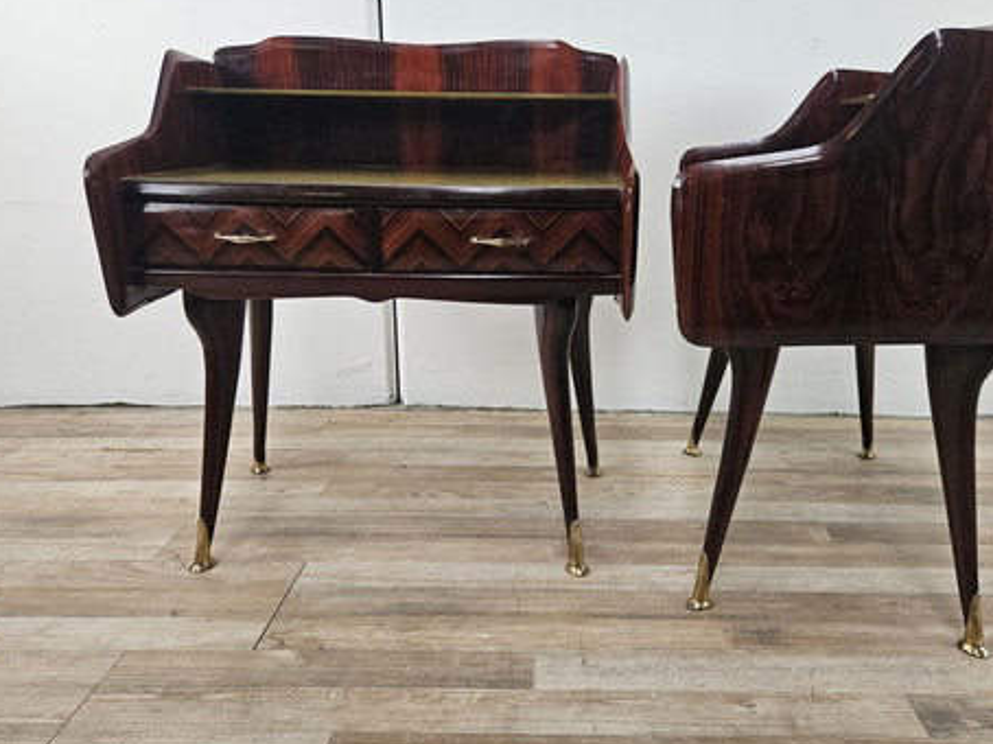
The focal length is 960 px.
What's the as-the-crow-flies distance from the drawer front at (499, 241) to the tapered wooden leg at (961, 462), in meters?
0.51 m
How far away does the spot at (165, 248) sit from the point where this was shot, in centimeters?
101 cm
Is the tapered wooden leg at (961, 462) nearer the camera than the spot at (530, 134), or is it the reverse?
the tapered wooden leg at (961, 462)
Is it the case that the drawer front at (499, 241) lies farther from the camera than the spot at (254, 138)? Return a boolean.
false
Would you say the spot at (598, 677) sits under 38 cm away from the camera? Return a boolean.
false
